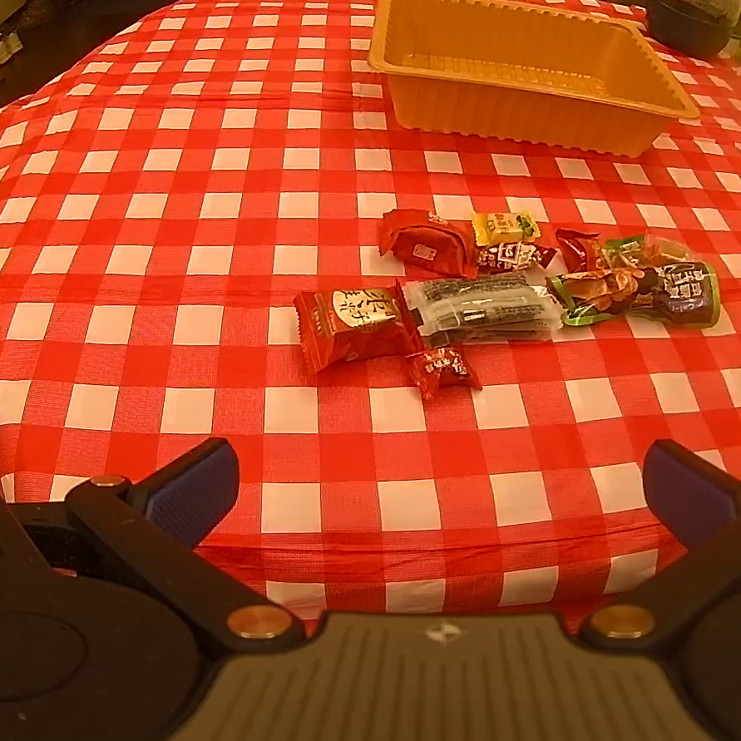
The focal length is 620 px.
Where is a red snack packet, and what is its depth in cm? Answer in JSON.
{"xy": [427, 242], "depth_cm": 38.4}
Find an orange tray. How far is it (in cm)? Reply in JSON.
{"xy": [474, 54], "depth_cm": 61.3}
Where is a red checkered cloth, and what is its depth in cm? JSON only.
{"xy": [141, 215], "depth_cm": 39.3}
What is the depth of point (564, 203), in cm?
46.4
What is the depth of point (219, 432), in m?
0.294
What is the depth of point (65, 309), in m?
0.326
